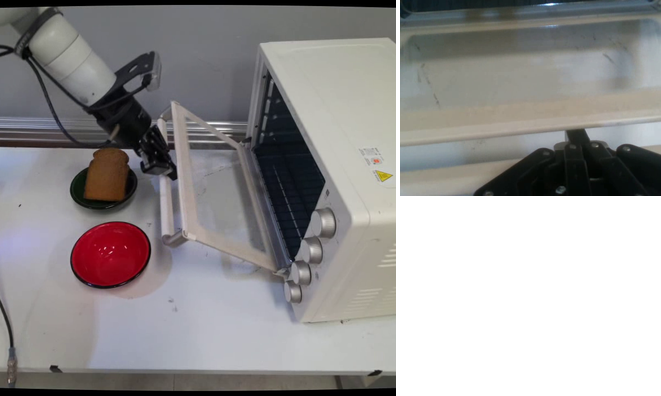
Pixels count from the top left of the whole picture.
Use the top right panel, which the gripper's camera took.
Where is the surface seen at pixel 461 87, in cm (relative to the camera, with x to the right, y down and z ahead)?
(-10.4, -1.5, 37.2)

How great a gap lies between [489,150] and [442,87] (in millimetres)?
120

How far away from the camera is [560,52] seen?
1.291 feet

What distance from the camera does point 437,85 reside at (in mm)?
372

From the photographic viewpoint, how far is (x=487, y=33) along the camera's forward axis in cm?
40.2

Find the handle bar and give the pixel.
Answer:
(502, 128)

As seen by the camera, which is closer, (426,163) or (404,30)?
(426,163)

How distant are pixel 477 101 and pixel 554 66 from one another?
0.129m

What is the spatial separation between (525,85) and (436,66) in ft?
0.459

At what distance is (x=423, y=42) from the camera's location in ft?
1.291

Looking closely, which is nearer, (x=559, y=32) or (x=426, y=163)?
(x=426, y=163)

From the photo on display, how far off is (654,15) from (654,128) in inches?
7.46

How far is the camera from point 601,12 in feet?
1.276

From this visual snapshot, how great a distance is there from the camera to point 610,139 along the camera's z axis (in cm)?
36.6

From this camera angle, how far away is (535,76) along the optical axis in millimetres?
380

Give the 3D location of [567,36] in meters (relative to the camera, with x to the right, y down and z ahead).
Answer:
(0.059, -0.100, 0.403)

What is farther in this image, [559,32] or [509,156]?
[559,32]

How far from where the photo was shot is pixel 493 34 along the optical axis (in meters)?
0.401
